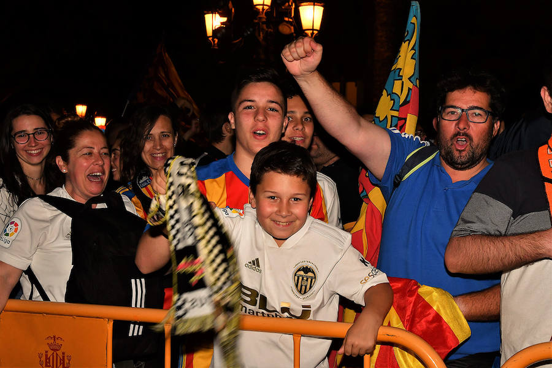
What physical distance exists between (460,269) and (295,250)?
869mm

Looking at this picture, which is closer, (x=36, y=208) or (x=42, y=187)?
(x=36, y=208)

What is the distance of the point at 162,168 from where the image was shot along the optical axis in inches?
95.8

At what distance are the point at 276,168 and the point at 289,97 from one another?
1847 millimetres

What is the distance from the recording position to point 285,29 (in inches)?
413

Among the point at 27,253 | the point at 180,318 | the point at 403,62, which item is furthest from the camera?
the point at 403,62

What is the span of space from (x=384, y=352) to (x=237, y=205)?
4.04 ft

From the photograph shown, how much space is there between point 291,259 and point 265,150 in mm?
658

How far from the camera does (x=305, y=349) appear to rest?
2713 millimetres

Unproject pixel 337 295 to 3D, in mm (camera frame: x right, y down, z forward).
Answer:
(339, 621, 2871)

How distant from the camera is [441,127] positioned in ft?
11.5

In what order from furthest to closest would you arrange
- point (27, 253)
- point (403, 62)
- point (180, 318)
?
point (403, 62) > point (27, 253) > point (180, 318)

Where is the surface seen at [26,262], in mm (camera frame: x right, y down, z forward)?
(-1550, 490, 3217)

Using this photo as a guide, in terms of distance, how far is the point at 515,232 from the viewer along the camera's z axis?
102 inches

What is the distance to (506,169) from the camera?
2670 mm

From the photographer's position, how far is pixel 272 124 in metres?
3.37

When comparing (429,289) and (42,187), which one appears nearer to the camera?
(429,289)

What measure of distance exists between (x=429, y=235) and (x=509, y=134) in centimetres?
128

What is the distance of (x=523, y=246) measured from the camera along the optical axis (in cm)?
245

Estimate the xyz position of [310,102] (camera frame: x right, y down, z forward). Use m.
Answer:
(0.24, -0.56, 3.52)

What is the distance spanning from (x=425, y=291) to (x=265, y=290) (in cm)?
85

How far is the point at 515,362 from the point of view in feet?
7.22

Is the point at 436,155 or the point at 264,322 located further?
the point at 436,155
